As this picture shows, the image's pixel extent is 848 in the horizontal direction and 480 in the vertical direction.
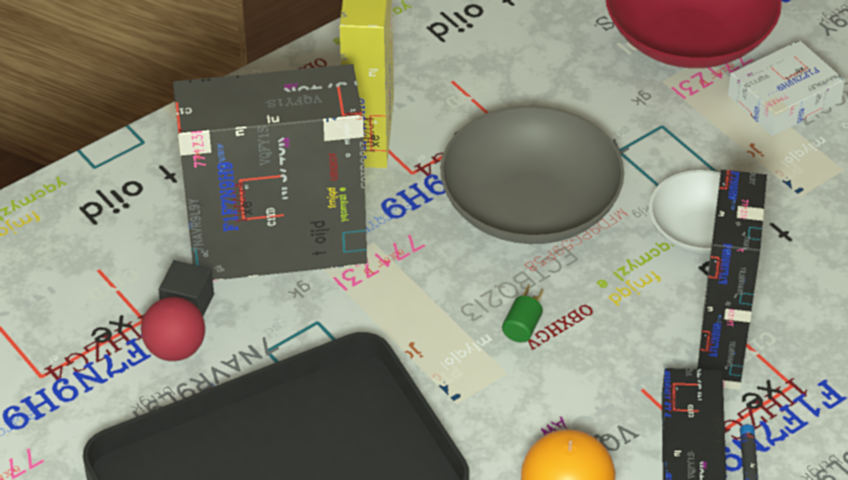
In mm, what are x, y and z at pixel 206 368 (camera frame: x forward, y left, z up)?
(2060, 186, -110)

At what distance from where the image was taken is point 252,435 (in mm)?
2007

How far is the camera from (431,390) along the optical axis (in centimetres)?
204.2

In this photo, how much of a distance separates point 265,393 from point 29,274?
0.840ft

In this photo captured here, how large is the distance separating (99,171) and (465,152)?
33.8 cm

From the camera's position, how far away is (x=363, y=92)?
2150mm

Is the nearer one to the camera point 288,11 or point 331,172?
point 331,172

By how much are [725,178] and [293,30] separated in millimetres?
1602

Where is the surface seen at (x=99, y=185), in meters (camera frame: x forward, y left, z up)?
(2.207, 0.297, 0.050)

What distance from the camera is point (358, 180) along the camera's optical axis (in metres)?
2.06

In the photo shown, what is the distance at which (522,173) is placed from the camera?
2210 millimetres

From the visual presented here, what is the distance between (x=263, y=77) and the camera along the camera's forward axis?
2.04 meters

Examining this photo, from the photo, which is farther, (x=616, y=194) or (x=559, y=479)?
(x=616, y=194)

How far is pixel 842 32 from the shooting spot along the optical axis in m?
2.34

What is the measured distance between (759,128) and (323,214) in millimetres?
443

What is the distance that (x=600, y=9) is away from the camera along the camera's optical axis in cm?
236.7

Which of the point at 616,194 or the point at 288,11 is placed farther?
the point at 288,11
